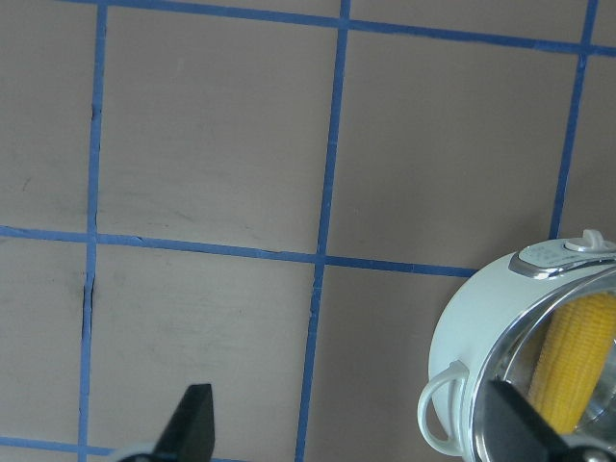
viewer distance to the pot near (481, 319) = 15 inches
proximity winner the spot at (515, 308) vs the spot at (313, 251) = the spot at (515, 308)
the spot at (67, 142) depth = 18 inches
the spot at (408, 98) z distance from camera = 18 inches
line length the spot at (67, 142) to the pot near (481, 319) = 17 inches
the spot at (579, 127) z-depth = 18 inches
